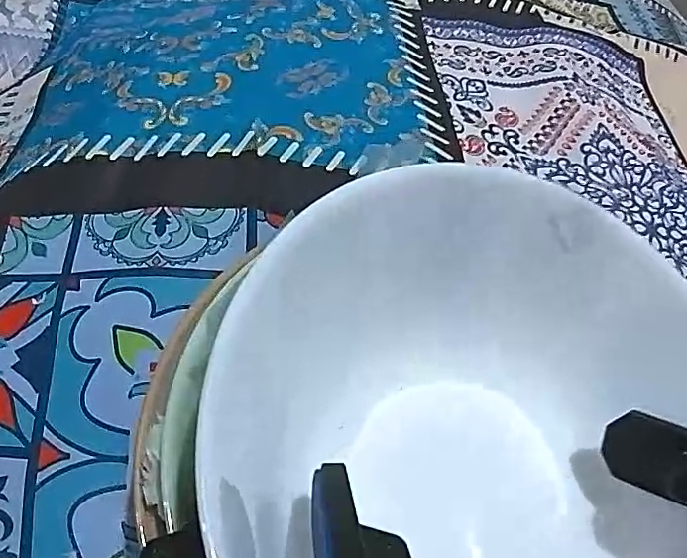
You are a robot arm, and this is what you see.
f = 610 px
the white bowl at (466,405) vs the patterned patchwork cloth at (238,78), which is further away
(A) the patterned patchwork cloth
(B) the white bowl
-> A
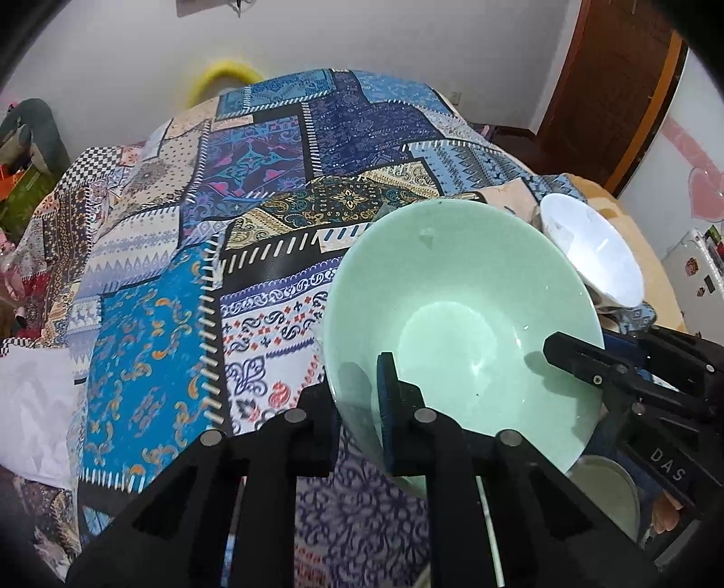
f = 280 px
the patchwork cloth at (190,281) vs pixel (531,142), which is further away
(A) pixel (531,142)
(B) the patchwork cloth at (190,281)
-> A
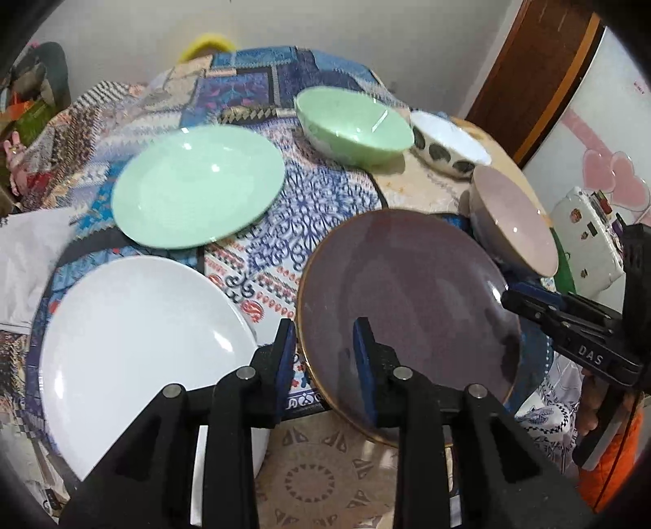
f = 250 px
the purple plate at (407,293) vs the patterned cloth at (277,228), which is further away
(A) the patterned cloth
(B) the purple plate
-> A
